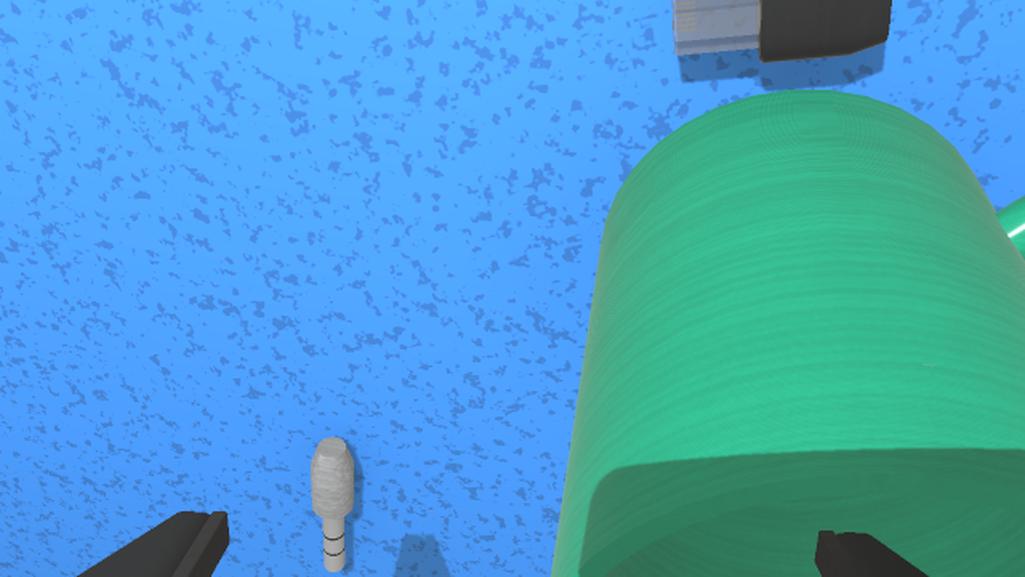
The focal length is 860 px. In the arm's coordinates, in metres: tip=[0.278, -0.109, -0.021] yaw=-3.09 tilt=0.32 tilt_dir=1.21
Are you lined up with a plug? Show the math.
Plug: at (780, 28)
Going straight down, the gripper lands at: (571, 270)
Error right in the image ≈ 0.034 m
Error up in the image ≈ 0.063 m
Image right, in the arm's axes = (cos(yaw), sin(yaw)) = (cos(-3.09), sin(-3.09)) = (-0.999, -0.052)
Image up, in the arm's axes = (-sin(yaw), cos(yaw)) = (0.052, -0.999)
Move = error right × image right + error up × image up = 0.034 × (-0.999, -0.052) + 0.063 × (0.052, -0.999) = (-0.031, -0.065) m
Goal = tip + move = (0.278, -0.109) + (-0.031, -0.065) = (0.247, -0.174) m
Distance to move = √((-0.031)² + (-0.065)²) = 0.072 m
Lined up (within 0.02 m)? 0.072 ≥ 0.02, so no
